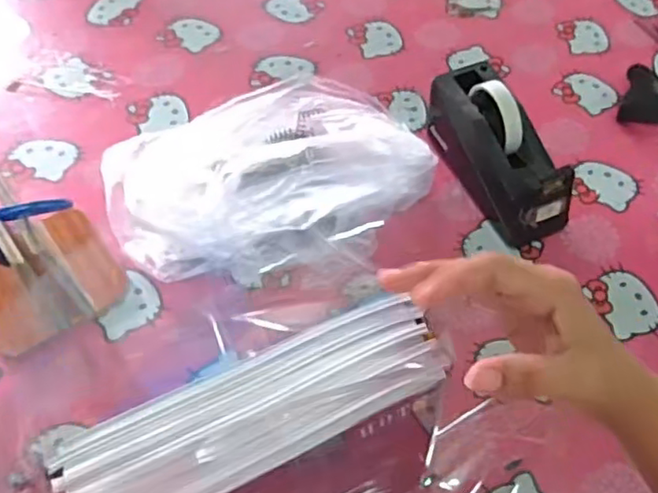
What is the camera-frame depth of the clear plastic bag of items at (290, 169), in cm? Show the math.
Edges: (112, 233), (430, 148)
True size across the view ≈ 35.6 cm
Size in pixels = √((430 − 112)² + (233 − 148)²) = 329 px
Focal length ≈ 620 px
Distance from the camera = focal length × true size ÷ size in pixels = 620 × 35.6 ÷ 329 = 67.1 cm
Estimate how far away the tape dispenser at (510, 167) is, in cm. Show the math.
Edges: (436, 76), (559, 230)
True size across the view ≈ 22.2 cm
Size in pixels = √((559 − 436)² + (230 − 76)²) = 197 px
Distance from the camera = focal length × true size ÷ size in pixels = 620 × 22.2 ÷ 197 = 69.9 cm
